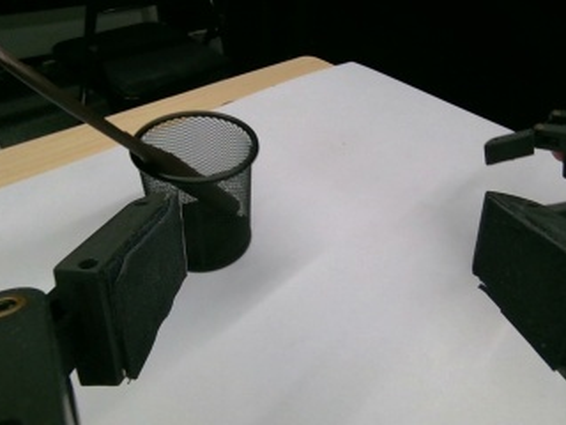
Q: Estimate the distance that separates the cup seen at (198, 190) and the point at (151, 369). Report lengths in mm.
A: 123
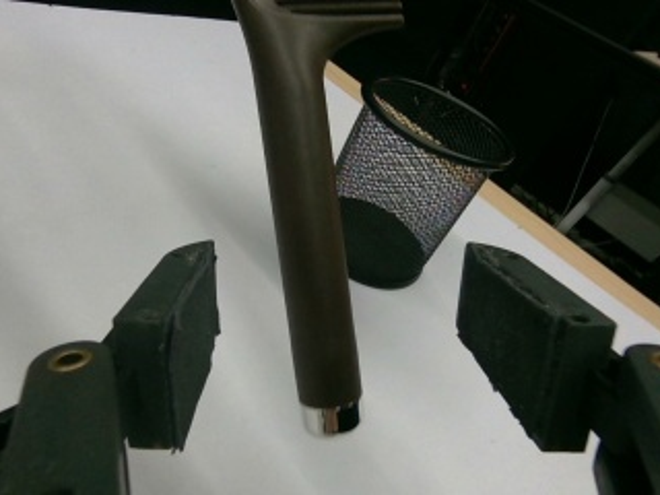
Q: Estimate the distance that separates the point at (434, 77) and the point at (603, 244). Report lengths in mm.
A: 903
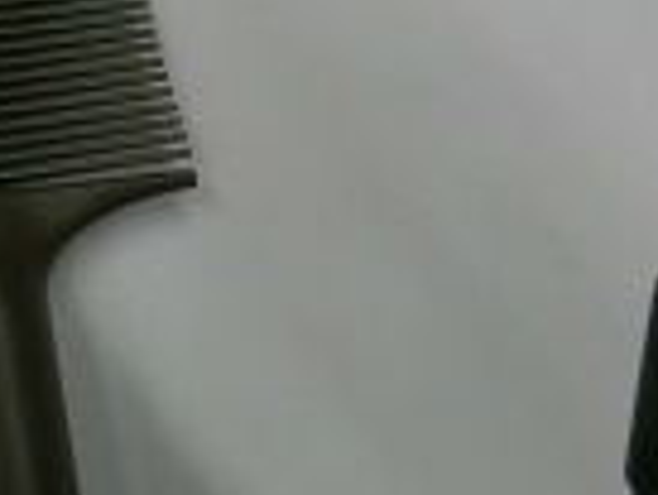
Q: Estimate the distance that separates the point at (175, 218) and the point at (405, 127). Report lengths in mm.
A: 42
